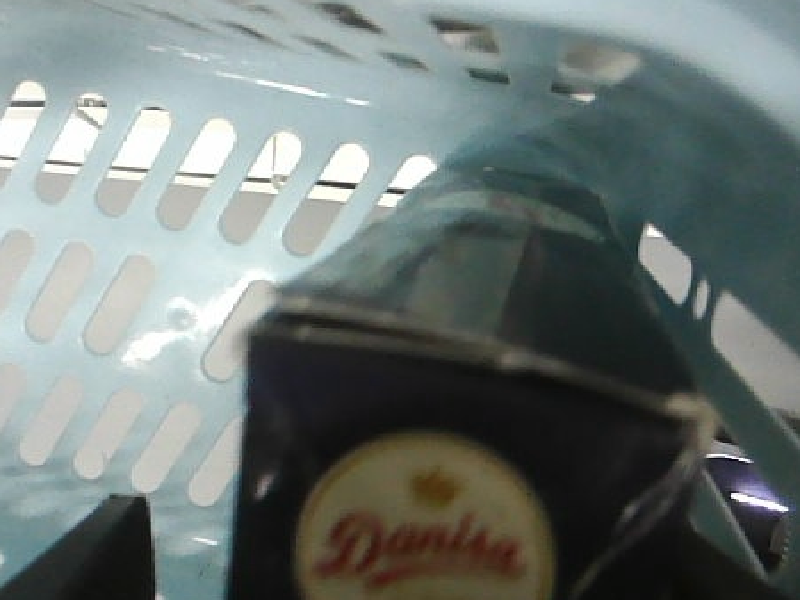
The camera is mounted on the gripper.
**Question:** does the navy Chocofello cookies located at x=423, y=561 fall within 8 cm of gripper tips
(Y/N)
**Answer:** Y.

